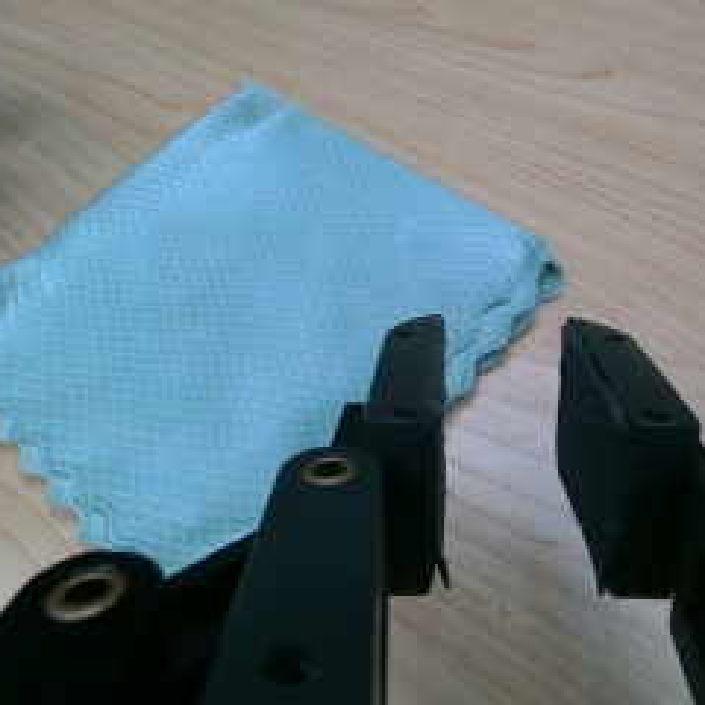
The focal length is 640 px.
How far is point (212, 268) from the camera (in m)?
0.18
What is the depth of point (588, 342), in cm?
8.8
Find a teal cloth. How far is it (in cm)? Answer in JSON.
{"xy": [160, 348], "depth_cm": 16.4}
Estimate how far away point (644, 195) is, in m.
0.18
